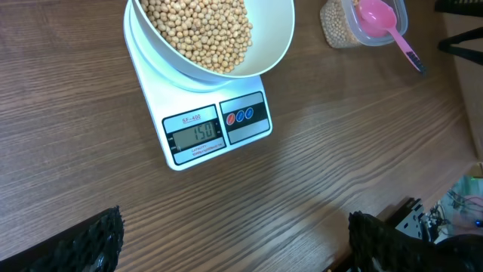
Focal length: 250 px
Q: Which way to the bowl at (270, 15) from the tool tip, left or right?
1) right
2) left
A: 1) right
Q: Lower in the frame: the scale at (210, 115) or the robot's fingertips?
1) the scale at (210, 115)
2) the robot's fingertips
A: 2) the robot's fingertips
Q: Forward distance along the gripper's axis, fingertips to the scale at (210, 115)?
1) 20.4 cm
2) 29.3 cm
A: 1) 20.4 cm
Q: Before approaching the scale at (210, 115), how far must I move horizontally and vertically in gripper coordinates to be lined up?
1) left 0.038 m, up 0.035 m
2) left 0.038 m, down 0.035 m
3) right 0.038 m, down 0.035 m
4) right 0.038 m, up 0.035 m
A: 2) left 0.038 m, down 0.035 m
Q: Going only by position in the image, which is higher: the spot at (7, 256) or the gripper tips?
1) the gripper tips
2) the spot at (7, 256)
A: 1) the gripper tips
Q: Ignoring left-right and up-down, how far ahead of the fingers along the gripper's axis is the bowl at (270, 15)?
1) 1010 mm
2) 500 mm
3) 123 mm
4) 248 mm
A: 4) 248 mm
